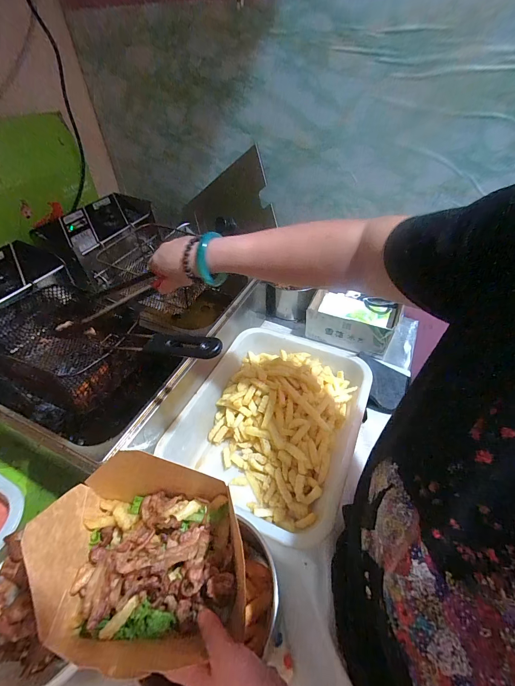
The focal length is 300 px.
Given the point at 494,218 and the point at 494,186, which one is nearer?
the point at 494,218

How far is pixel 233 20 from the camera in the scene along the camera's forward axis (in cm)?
62.3

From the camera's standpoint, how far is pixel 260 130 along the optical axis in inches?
29.17

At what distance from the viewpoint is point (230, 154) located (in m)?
0.836

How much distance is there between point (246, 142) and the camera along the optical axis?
790mm

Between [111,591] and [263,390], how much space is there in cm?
34.8

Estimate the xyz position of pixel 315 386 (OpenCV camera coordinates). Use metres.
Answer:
(0.113, 0.085, 0.589)

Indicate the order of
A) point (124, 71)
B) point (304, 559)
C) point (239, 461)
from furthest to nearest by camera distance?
1. point (124, 71)
2. point (239, 461)
3. point (304, 559)

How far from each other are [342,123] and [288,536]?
0.787 m

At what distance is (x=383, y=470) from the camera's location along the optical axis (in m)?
0.275

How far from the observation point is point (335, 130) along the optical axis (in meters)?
0.668

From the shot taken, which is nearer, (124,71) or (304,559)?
(304,559)

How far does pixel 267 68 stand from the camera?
0.668 m

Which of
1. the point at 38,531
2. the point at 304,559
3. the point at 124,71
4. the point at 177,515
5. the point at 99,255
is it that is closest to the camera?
the point at 38,531

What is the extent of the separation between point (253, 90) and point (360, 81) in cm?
24.0

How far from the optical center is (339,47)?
0.566m

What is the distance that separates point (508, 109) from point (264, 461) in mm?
736

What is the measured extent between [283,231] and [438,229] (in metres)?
0.178

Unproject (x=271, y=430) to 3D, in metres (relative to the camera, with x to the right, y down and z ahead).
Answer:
(0.027, 0.159, 0.552)

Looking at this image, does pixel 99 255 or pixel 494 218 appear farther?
pixel 99 255

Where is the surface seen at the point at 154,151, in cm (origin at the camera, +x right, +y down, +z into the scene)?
(-30.3, -56.6, 90.5)

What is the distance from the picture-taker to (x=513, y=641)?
15.4cm

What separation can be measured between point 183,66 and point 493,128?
67.9 cm
